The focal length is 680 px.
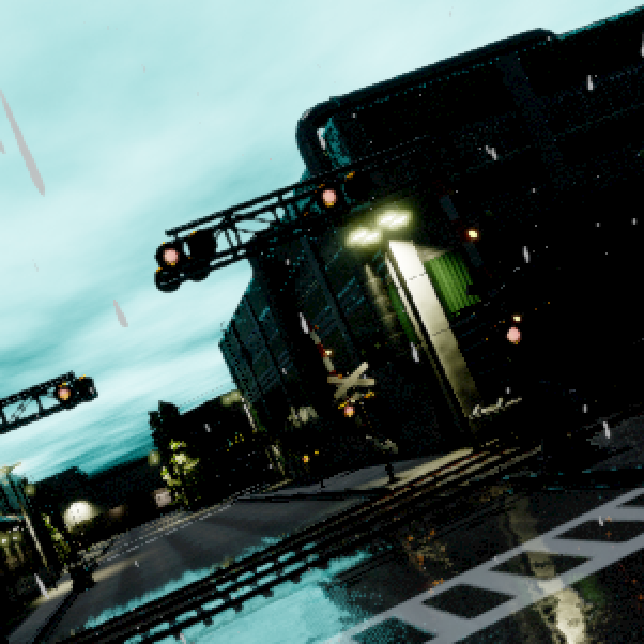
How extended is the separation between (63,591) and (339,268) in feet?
93.3

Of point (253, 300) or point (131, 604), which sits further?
point (253, 300)

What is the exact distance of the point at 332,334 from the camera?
39871 millimetres

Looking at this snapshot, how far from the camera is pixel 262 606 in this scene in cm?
1586

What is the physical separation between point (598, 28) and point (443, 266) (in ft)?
44.6

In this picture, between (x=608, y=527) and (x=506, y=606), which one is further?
(x=608, y=527)

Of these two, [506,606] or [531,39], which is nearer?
[506,606]

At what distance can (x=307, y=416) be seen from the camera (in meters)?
50.0

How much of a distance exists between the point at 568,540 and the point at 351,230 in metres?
20.2

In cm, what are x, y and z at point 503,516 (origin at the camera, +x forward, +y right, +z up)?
(1587, 413, -458)

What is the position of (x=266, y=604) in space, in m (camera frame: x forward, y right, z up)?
(15.92, -1.36, -7.00)

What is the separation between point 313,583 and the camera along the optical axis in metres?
16.3

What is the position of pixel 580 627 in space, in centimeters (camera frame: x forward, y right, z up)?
(839, 318, -382)

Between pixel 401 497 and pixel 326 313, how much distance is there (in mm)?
18121

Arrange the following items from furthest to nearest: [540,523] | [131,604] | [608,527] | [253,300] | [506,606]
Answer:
[253,300] → [131,604] → [540,523] → [608,527] → [506,606]

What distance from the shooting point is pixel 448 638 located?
9.58 metres

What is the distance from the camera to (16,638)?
1077 inches

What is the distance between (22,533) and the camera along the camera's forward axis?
171 ft

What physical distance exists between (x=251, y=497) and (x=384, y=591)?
1893 inches

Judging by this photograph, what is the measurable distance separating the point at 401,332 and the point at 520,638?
21.7 metres

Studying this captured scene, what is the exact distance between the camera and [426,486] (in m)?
23.0

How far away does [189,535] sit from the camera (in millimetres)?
48899

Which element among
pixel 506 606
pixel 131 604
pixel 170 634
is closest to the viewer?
pixel 506 606
